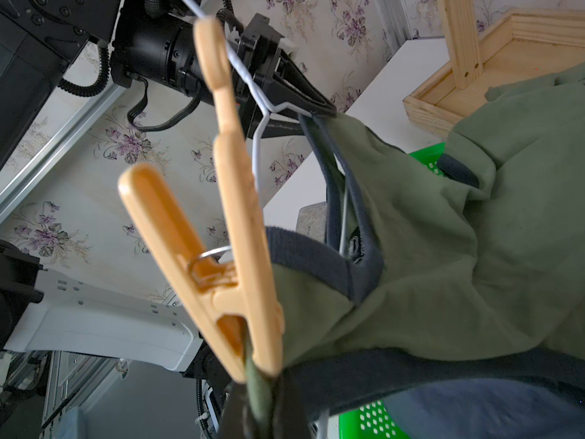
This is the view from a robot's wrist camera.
### Compute the norm of the vector from point column 62, row 233 to point column 58, row 430.
A) 41.7 centimeters
B) 73.6 centimeters
A) 41.7 centimeters

### Would you say point column 149, row 328 or point column 565, row 12 is farther from the camera?
A) point column 565, row 12
B) point column 149, row 328
A) point column 565, row 12

### Compute the depth of point column 58, row 430 in camera coordinates.
A) 62.4 centimeters
B) 30.2 centimeters
A) 62.4 centimeters

### Determine whether point column 511, row 386 is positioned farther from the camera than point column 79, row 426.
A) Yes
B) No
B) No

### How far is it from point column 126, row 434 over to point column 511, row 386?
A) 63.6 centimeters
B) 43.0 centimeters
A) 63.6 centimeters

### Depth reading at point column 126, row 434?
A) 90.4 centimeters
B) 34.9 centimeters
C) 56.2 centimeters
C) 56.2 centimeters

### how far point column 79, row 426 from point column 149, row 328
A) 15.6 centimeters
B) 92.7 centimeters
C) 51.2 centimeters
D) 28.3 centimeters
C) 51.2 centimeters

